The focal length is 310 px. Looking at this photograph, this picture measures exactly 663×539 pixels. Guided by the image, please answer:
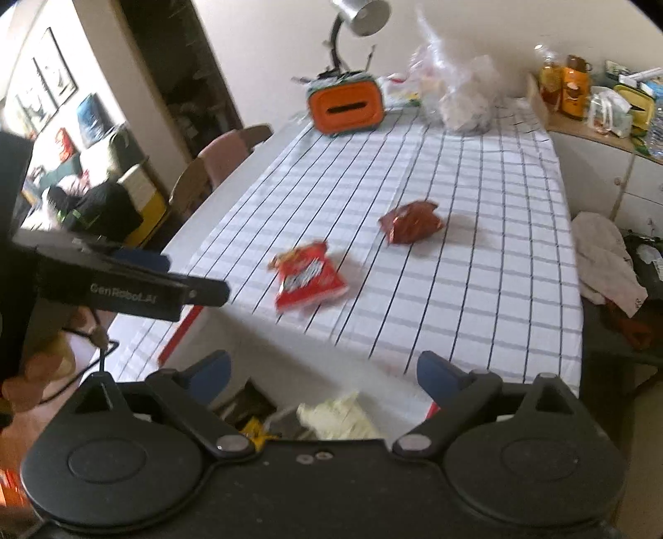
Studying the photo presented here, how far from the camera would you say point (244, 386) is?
35.8cm

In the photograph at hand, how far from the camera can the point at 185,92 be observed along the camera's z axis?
2.74m

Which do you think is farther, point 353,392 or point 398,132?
point 398,132

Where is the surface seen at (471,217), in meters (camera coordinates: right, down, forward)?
(0.240, -0.106, 0.461)

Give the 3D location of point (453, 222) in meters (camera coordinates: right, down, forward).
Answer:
(0.207, -0.095, 0.465)

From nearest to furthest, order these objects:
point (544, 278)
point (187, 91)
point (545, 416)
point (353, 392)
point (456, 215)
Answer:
point (545, 416), point (353, 392), point (544, 278), point (456, 215), point (187, 91)

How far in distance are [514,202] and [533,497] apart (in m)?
0.55

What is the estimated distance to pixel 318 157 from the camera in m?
0.70

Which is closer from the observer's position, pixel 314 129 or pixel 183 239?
pixel 183 239

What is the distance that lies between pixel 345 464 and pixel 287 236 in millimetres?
505

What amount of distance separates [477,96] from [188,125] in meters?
3.41

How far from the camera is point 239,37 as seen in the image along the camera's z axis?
3.125 ft

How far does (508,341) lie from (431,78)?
1.896 ft

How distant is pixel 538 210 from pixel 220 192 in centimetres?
70.0

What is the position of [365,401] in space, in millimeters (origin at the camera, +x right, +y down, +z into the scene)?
(44, 132, 320)

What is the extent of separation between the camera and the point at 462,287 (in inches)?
15.18

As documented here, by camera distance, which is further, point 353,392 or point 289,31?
point 289,31

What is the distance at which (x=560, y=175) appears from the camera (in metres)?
0.47

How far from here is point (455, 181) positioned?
0.53 m

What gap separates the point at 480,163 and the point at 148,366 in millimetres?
727

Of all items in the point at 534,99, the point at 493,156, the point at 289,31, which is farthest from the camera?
the point at 289,31

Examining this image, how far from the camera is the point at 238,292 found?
1.581ft

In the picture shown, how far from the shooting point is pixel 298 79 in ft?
2.28
